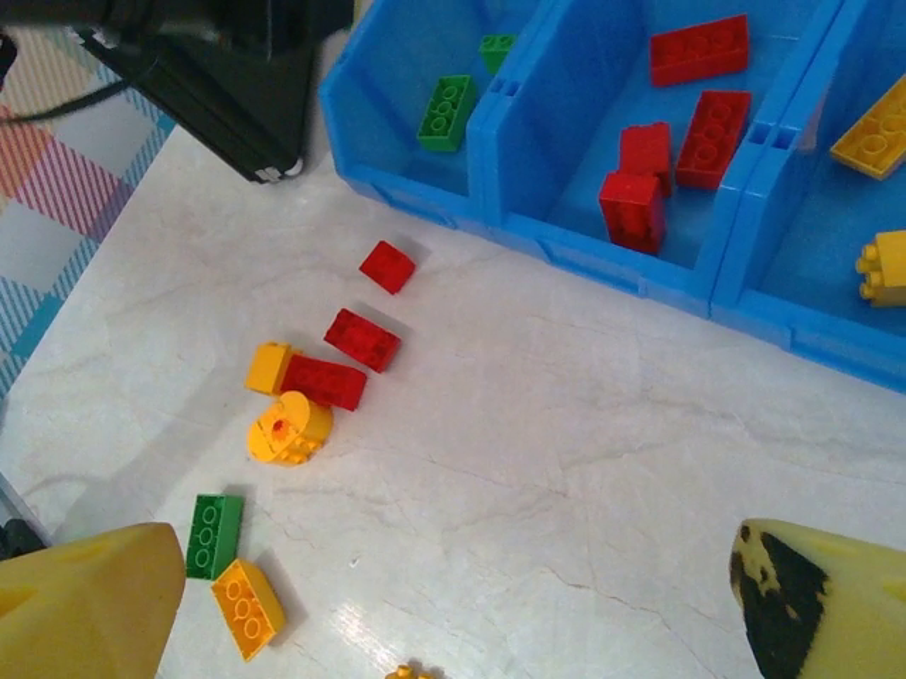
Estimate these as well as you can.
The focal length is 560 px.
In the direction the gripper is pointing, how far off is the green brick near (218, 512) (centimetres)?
26 cm.
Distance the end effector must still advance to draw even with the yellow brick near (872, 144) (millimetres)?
280 mm.
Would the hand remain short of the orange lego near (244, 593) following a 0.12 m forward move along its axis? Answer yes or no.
Yes.
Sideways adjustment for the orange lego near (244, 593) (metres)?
0.15 m to the left.
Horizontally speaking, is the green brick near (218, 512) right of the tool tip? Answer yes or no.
No.
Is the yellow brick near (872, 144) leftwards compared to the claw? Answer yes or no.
No.
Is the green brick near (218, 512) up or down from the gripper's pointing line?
Down.
